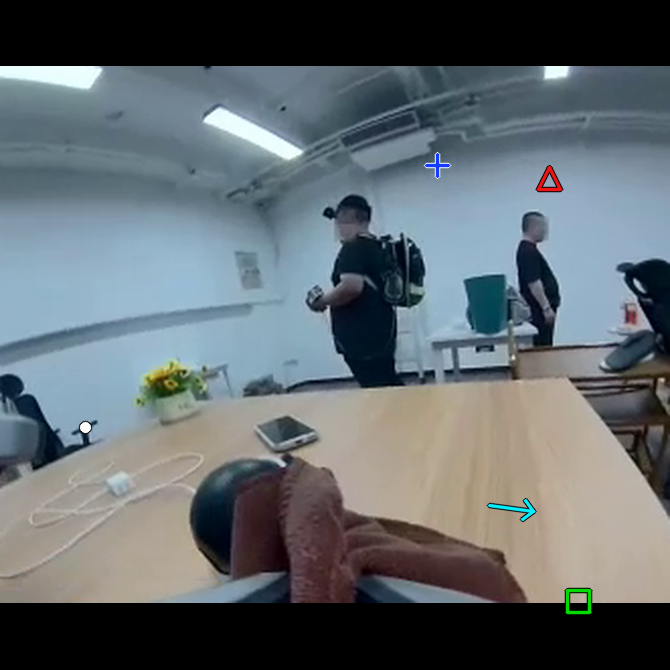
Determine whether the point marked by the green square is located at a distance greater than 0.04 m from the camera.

yes

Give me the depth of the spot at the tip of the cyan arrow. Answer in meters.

The depth is 0.20 m.

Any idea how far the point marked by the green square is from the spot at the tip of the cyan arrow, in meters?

roughly 0.10 m

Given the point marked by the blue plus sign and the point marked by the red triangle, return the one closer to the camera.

The nearer one is the point marked by the red triangle.

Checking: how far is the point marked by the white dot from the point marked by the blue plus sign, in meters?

Roughly 4.61 m in a straight line.

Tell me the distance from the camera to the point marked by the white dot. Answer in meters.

Around 1.84 m.

